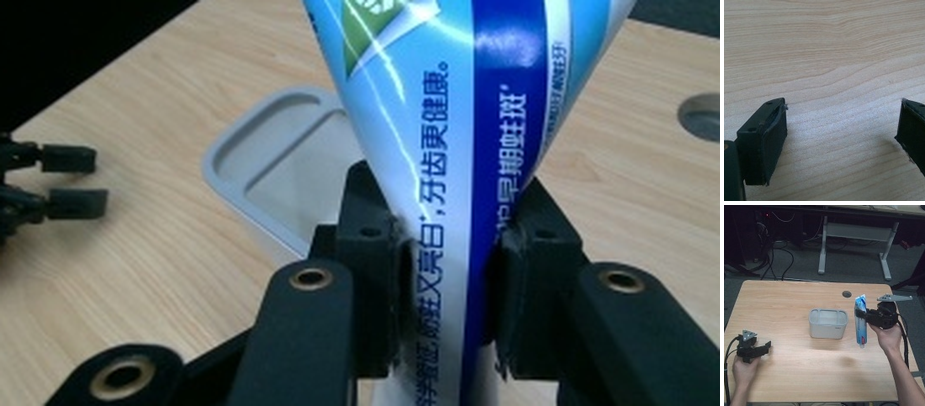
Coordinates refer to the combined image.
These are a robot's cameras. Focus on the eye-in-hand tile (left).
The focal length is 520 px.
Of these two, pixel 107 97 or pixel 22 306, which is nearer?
pixel 22 306

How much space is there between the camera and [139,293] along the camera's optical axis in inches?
14.48

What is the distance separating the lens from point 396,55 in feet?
0.241

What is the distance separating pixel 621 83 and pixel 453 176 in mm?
355

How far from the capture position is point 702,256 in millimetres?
281

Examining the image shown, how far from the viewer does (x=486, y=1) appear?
70 mm

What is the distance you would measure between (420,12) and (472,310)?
47 millimetres

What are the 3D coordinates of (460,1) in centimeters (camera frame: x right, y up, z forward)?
(1.4, 2.8, 7.0)

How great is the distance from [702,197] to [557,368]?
28.9 centimetres

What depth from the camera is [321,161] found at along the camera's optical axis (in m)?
0.252

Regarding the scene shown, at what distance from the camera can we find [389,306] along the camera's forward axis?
7.7cm

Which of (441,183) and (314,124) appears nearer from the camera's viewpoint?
(441,183)

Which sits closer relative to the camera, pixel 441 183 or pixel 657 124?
pixel 441 183

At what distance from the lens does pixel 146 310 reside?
0.357 metres

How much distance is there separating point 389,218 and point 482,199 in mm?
15

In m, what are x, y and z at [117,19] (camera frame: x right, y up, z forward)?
(-0.375, 0.285, 0.809)

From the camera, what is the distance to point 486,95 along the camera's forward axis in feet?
0.239
